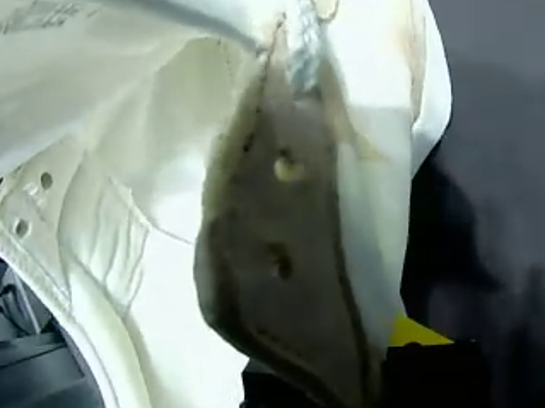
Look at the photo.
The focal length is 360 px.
> Is point x=441, y=140 less than 8.2 centimeters away from where the picture was taken?
No.
> what depth is point x=530, y=279 at
Give it in centimetres.
15.9 centimeters.
> Along the viewing direction, how far away is point x=537, y=311 in centimetres?
15.7 centimeters.
> distance camera point x=544, y=265
Give it in centimetres.
15.5 centimeters.
> Does point x=525, y=82 sit beyond the 9 centimeters mark from the camera?
Yes.
